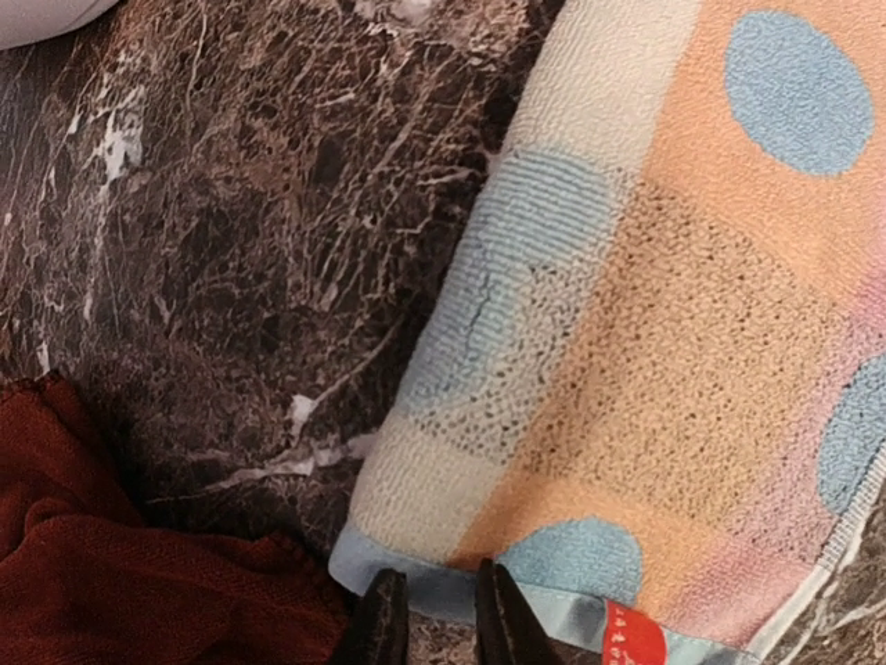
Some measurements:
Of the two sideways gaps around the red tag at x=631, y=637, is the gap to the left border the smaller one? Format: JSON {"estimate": "no"}
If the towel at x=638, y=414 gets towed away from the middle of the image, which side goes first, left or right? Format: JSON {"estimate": "right"}
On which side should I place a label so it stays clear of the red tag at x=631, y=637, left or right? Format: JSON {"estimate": "left"}
